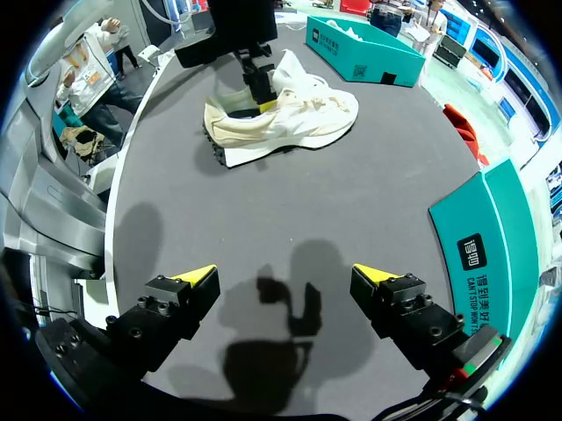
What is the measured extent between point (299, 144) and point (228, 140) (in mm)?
119

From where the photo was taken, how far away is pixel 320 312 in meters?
0.217

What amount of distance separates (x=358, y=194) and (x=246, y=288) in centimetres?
22.3

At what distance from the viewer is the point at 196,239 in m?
0.257

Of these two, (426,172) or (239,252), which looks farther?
(426,172)

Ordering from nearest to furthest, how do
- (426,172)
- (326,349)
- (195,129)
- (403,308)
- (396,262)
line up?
1. (403,308)
2. (326,349)
3. (396,262)
4. (426,172)
5. (195,129)

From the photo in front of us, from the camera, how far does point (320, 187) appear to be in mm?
291

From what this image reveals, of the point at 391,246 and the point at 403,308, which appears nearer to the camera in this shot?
the point at 403,308

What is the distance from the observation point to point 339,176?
0.983 ft

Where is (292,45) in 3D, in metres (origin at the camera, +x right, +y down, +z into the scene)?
(0.031, -0.635, 0.555)

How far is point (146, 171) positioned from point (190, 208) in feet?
0.532

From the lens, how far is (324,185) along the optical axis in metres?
0.293

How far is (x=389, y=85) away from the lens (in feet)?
1.444

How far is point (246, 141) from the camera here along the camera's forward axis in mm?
265

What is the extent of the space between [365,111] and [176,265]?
1.610 ft

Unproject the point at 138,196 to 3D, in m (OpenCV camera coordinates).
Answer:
(-0.293, -0.010, 0.288)

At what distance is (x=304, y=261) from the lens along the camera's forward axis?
0.246 metres

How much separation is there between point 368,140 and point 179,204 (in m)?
0.372

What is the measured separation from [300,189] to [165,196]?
240 mm

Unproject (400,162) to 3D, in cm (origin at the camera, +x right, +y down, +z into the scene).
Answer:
(23.0, -7.8, 31.4)

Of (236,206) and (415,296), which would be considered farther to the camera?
(236,206)

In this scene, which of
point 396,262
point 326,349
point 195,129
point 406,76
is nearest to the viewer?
point 326,349

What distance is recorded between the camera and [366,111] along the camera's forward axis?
14.68 inches
